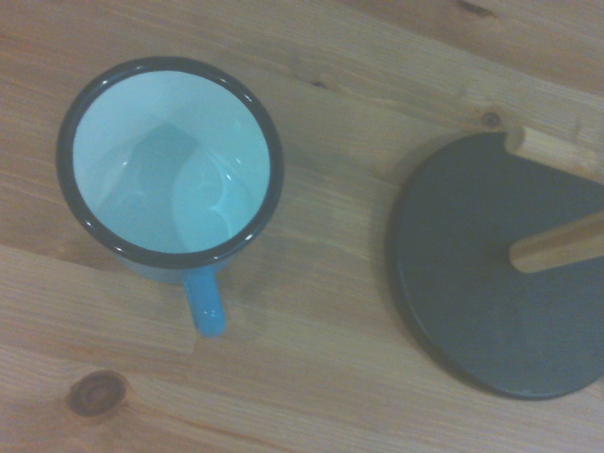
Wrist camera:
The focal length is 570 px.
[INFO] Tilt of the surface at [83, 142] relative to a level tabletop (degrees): 88
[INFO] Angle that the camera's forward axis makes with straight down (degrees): 19
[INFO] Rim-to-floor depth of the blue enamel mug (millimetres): 70
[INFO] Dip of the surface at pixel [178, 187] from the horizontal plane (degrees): 8
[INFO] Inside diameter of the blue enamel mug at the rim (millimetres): 83
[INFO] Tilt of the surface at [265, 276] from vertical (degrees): 90
